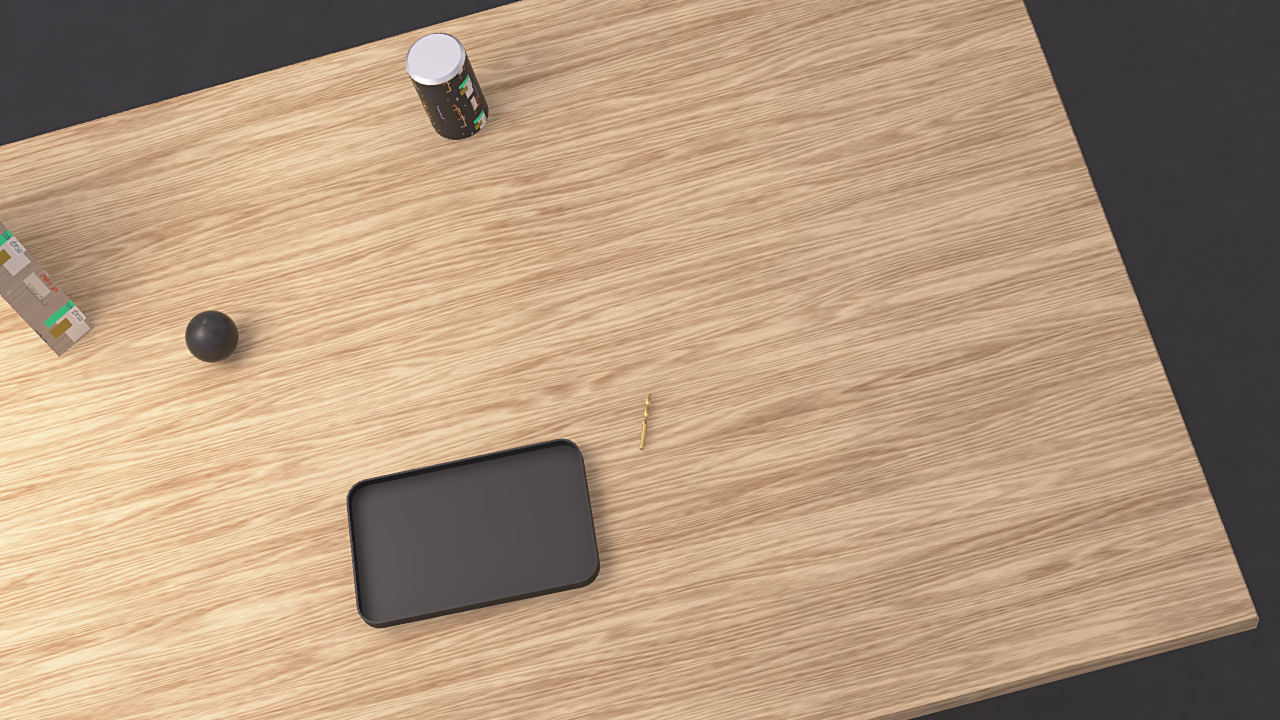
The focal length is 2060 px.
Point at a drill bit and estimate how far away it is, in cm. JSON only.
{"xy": [645, 424], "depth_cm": 210.8}
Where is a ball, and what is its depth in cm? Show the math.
Position in the image: (211, 336)
Edge pixels: (185, 336), (238, 336)
Size in the image = 238 - 185 = 53 px
Real size ≈ 5.5 cm
Distance from the camera = focal length * real size / size in the image = 2060 * 5.5 / 53 = 213.8 cm
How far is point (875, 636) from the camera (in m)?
1.981
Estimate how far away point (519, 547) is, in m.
2.074
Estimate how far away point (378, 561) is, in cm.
209.1
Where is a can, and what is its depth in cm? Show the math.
Position in the image: (447, 86)
Edge pixels: (420, 98), (474, 75)
Size in the image = sqrt((474 - 420)^2 + (98 - 75)^2) = 59 px
Real size ≈ 6.4 cm
Distance from the camera = focal length * real size / size in the image = 2060 * 6.4 / 59 = 223.5 cm
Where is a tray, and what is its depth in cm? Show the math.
Position in the image: (471, 533)
Edge pixels: (352, 557), (590, 508)
Size in the image = sqrt((590 - 352)^2 + (557 - 508)^2) = 243 px
Real size ≈ 24.9 cm
Distance from the camera = focal length * real size / size in the image = 2060 * 24.9 / 243 = 211.1 cm
